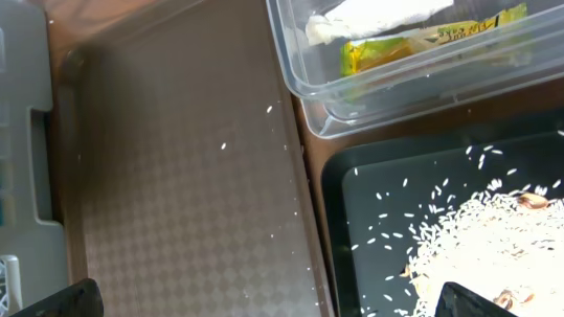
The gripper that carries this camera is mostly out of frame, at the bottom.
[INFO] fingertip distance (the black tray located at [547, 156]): 10.0 in
